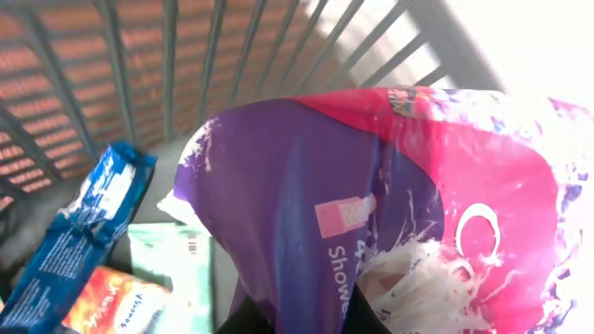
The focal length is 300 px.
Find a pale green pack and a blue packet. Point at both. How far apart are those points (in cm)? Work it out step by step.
Pale green pack: at (177, 269), depth ≈ 29.8 cm
Blue packet: at (83, 232), depth ≈ 28.4 cm
Difference across the image ≈ 9.3 cm
Depth difference = 29.8 − 28.4 = 1.4 cm
Distance = √(difference across the image² + depth difference²) = √(9.3² + 1.4²) = 9.4 cm
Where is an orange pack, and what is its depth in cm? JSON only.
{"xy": [111, 301], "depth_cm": 25.7}
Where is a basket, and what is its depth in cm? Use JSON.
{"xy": [169, 56], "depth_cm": 22.2}
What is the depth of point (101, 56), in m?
0.189
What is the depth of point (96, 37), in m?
0.174
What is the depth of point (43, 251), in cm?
25.8
